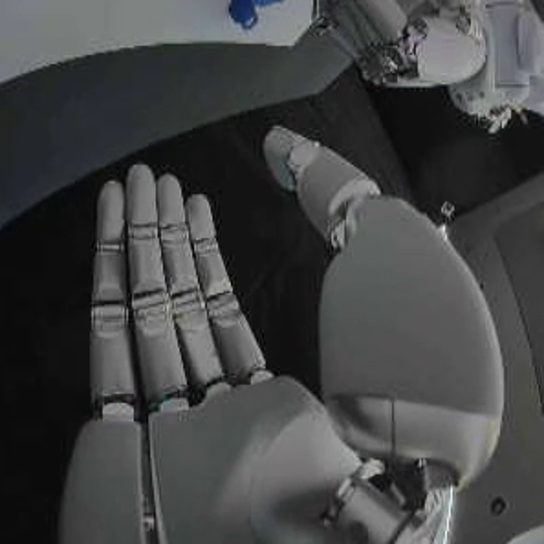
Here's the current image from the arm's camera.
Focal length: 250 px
> For the point at (217, 92) and the point at (215, 19), whose distance to the camera is larger?
point at (217, 92)
> Work out which of the point at (272, 72) and the point at (198, 46) is closer to the camera.
point at (198, 46)
> Compute the norm of the vector from the point at (147, 66) to the point at (198, 46). I need it in centimetres.
5.5
